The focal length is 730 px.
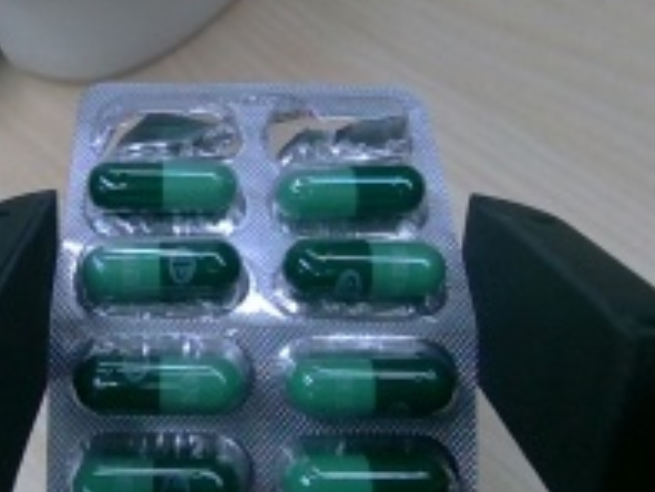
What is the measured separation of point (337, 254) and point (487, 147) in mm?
185

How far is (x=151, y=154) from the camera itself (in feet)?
0.285

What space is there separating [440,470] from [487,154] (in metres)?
0.188

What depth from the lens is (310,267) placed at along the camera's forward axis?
8.2cm

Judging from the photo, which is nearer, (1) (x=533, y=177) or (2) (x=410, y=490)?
(2) (x=410, y=490)

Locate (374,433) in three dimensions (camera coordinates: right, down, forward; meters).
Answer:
(0.005, 0.020, 0.081)

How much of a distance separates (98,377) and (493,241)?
1.94 inches

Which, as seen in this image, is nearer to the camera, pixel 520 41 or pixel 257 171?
pixel 257 171

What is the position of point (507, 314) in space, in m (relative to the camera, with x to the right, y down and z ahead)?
(0.020, 0.008, 0.089)

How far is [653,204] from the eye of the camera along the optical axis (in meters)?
0.254

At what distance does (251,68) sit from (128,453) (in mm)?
204

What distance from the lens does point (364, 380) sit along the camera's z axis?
0.080 m

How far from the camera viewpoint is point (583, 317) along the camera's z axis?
0.252ft

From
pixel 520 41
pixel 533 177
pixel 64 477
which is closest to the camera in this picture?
pixel 64 477

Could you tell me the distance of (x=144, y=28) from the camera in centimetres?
23.5

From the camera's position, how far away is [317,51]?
10.50 inches

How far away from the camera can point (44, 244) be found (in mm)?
82

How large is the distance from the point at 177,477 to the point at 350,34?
22.2 cm

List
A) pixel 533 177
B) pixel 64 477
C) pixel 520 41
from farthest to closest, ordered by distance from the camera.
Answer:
pixel 520 41
pixel 533 177
pixel 64 477

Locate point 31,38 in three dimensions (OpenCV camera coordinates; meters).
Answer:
(-0.097, -0.068, 0.221)

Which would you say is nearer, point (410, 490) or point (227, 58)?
point (410, 490)

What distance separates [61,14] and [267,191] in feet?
0.521

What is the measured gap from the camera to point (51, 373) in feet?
0.266
